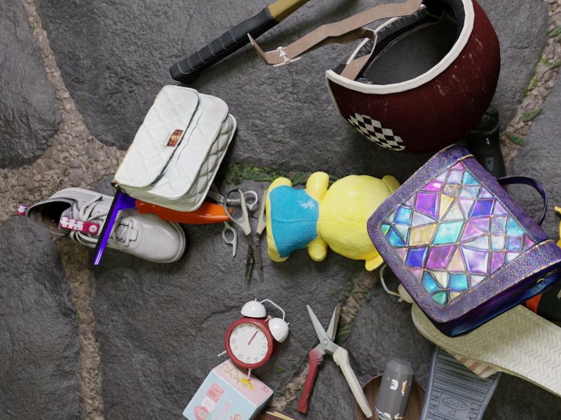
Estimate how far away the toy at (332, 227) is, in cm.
84.7
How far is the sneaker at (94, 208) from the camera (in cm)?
90.7
